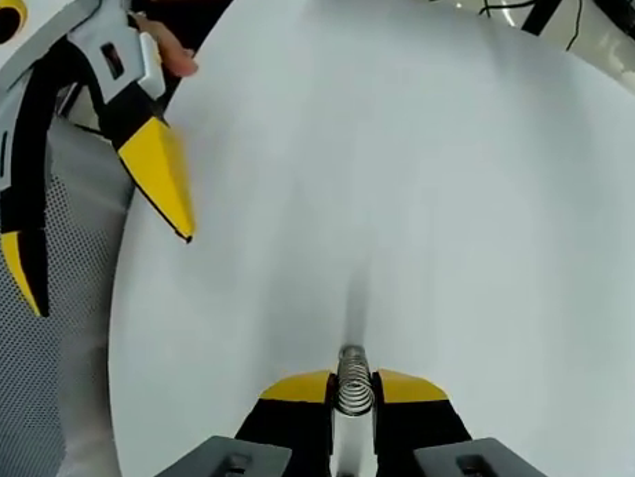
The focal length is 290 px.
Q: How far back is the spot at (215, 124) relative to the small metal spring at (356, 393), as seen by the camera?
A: 12.9 centimeters
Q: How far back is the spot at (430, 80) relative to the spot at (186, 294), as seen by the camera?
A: 3.4 centimeters
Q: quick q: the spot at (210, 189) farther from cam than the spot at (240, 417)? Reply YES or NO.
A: YES
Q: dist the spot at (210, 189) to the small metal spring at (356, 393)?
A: 17.7 centimeters
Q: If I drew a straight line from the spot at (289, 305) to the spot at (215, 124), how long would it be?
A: 16.2 centimeters
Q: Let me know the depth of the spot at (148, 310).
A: 19.2 centimeters
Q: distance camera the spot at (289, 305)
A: 18.8 centimeters
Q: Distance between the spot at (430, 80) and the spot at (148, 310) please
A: 30.9 centimeters
